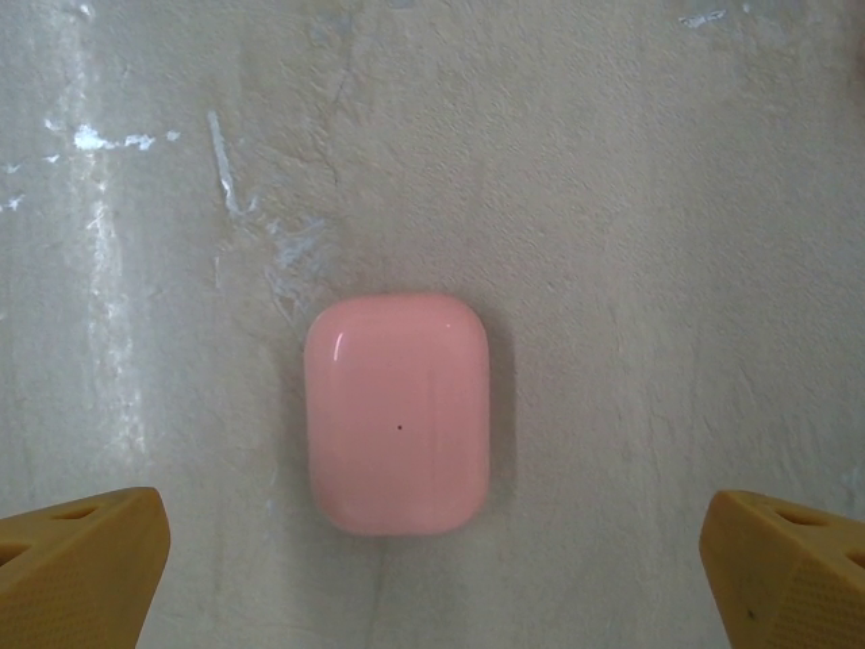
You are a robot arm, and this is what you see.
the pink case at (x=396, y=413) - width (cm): 4
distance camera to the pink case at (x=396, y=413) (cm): 13
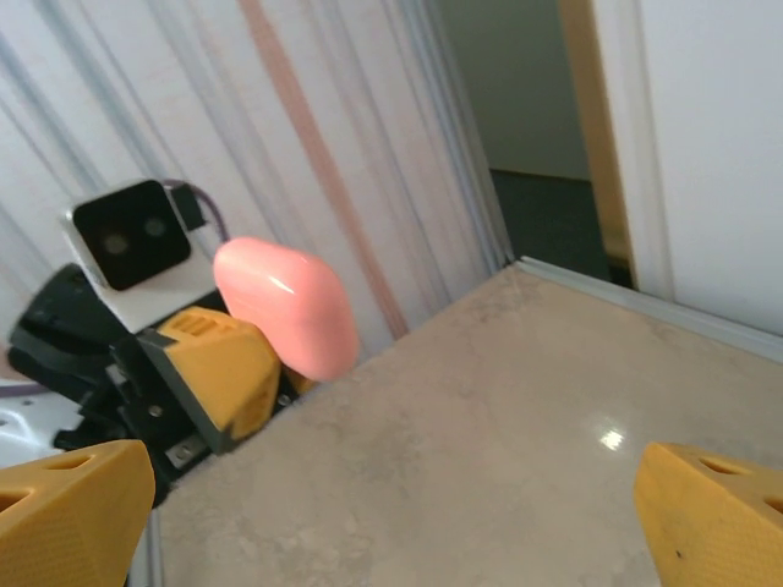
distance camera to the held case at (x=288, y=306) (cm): 14
